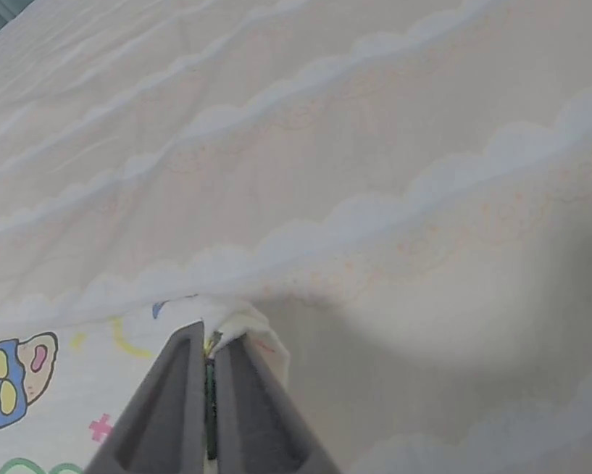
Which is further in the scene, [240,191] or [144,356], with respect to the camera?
[240,191]

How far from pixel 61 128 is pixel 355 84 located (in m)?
0.241

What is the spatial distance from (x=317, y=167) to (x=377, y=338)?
0.218 ft

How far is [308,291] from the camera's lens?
128 millimetres

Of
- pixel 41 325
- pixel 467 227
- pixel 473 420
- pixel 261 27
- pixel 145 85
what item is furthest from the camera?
pixel 145 85

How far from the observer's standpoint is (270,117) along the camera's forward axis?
0.550 feet

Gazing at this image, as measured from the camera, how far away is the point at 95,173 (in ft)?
0.679

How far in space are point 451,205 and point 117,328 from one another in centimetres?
11.3

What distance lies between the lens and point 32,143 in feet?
0.885

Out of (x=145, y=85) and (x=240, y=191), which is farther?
(x=145, y=85)

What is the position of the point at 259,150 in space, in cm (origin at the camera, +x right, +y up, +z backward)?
(-1.5, 3.8, -16.2)

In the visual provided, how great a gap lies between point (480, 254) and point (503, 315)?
1.9 centimetres

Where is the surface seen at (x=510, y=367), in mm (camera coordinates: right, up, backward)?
(57, -36, -98)

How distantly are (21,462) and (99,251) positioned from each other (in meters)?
0.103

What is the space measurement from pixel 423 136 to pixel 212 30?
172 millimetres

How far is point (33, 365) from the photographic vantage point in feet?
0.380

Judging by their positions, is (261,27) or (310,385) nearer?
(310,385)

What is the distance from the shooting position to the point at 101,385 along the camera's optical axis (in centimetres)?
10.4

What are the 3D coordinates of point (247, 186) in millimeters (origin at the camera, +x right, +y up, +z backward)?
(-20, 21, -156)

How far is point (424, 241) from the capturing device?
0.121 m

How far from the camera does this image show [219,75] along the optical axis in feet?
0.651

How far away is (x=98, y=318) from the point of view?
0.155m

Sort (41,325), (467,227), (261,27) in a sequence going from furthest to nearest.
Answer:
1. (261,27)
2. (41,325)
3. (467,227)
